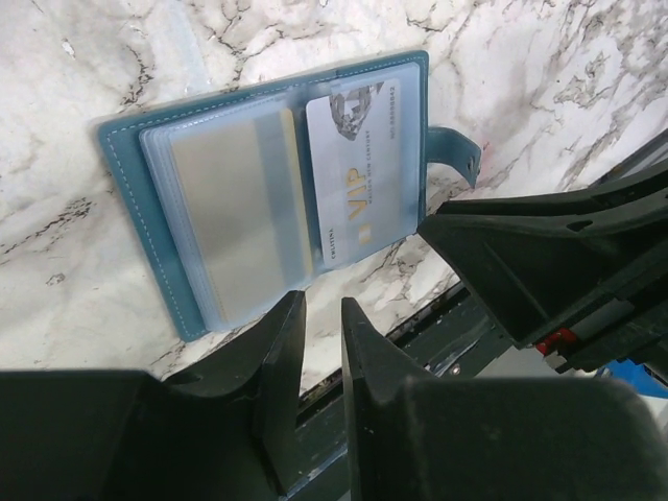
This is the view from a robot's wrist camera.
the card holder located at (252, 183) width = 98mm.
